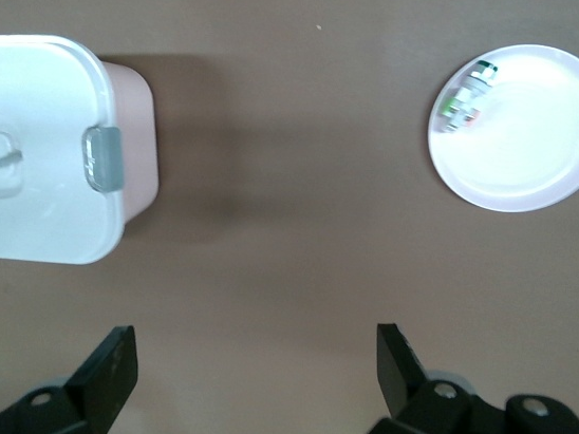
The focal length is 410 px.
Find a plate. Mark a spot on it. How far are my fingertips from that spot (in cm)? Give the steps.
Where the fingertips would meet: pixel (256, 333), depth ≈ 16.4 cm
Plate: pixel (538, 140), depth ≈ 45.8 cm
Ahead = object depth - fingertip depth = 45.8 - 16.4 = 29.4 cm
Right of the fingertips ≈ 29.8 cm
Down from the fingertips ≈ -10.9 cm
Total distance = sqrt(ahead^2 + right^2 + down^2) = sqrt(29.4^2 + 29.8^2 + (-10.9)^2) = 43.3 cm
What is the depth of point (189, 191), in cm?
56.2
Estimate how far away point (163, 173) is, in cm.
56.4
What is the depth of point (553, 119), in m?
0.449
